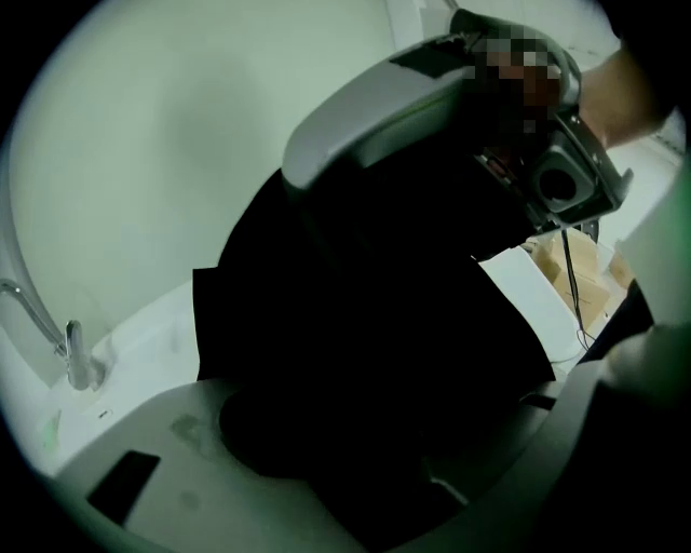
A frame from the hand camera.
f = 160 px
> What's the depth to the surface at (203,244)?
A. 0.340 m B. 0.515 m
A
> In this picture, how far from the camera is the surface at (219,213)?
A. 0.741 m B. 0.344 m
B
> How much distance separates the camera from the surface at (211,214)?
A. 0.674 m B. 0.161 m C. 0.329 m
C
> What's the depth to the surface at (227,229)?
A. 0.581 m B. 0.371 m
B
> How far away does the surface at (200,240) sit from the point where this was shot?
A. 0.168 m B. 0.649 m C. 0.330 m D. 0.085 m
C
